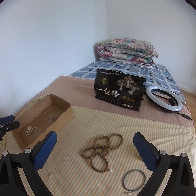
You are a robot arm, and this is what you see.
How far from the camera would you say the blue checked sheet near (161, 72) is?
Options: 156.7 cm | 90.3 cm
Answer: 90.3 cm
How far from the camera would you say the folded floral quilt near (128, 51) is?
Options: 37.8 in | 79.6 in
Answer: 37.8 in
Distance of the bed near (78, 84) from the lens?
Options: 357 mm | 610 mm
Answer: 610 mm
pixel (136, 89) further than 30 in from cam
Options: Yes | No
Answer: No
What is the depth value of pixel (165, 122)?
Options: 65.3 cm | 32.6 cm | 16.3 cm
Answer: 32.6 cm
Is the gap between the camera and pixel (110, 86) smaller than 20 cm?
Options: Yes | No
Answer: No
